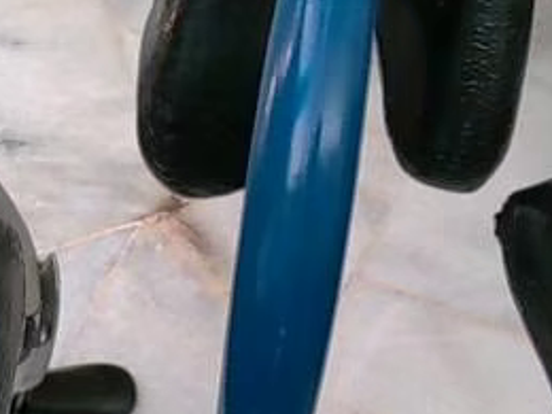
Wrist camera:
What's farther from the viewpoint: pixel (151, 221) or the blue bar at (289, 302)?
pixel (151, 221)
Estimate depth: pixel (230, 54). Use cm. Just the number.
10.1
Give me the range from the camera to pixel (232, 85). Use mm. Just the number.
101
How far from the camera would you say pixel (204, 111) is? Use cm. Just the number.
10.2
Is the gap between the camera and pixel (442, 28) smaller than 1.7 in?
no
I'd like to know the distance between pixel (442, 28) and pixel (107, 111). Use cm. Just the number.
94.6
